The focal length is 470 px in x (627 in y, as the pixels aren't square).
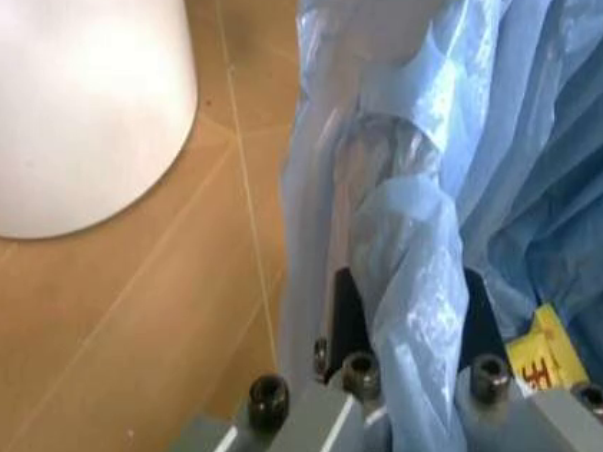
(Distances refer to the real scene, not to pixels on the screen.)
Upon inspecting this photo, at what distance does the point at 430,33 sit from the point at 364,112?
0.060ft

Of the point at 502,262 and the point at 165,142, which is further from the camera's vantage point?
the point at 165,142

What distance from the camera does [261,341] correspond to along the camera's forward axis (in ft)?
1.770

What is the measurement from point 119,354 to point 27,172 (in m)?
0.172

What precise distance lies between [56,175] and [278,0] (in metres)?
0.427

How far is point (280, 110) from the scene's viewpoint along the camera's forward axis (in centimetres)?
69.9

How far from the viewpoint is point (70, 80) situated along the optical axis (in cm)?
49.1

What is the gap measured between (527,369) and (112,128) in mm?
468

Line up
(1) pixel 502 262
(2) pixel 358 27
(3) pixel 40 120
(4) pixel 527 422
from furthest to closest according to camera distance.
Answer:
(3) pixel 40 120 → (1) pixel 502 262 → (2) pixel 358 27 → (4) pixel 527 422

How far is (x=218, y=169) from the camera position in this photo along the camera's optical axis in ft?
2.136

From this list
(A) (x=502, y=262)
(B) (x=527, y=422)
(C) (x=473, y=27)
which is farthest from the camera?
(A) (x=502, y=262)

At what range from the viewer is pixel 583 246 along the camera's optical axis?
9.29 inches

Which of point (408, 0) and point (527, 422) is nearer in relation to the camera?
point (527, 422)

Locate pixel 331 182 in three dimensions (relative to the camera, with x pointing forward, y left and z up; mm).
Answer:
(121, -8, 8)

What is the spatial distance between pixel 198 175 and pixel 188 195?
0.027 m

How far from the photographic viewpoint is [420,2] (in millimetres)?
101

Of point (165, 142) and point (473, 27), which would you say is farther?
point (165, 142)

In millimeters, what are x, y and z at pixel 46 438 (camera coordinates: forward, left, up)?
(497, 255, -162)

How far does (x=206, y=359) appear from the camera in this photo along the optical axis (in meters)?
0.530

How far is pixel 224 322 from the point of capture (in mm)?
551

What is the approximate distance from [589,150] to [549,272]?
0.075 metres

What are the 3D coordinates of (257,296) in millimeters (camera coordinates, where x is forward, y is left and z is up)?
(564, 51, -64)

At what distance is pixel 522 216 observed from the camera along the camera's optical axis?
0.248 m
